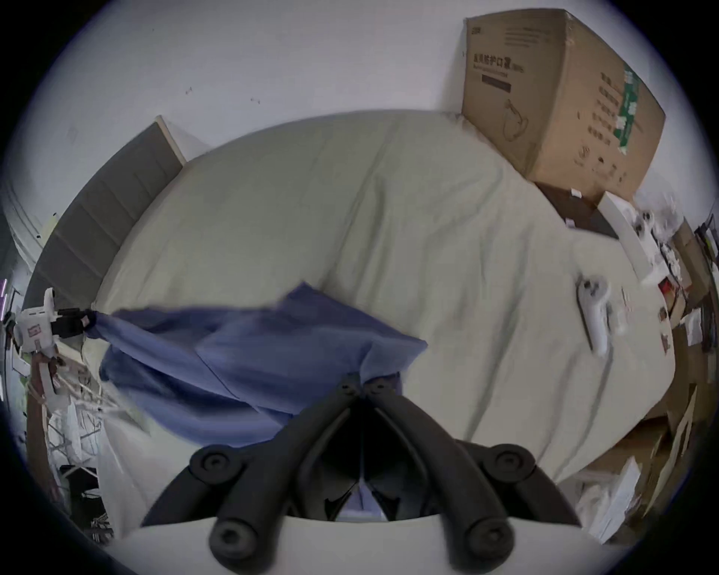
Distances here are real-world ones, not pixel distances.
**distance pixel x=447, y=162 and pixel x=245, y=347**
about 53.2 cm

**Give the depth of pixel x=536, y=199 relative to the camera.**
about 33.6 cm

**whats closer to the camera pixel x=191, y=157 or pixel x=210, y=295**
pixel x=210, y=295

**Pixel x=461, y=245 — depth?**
about 28.7 cm

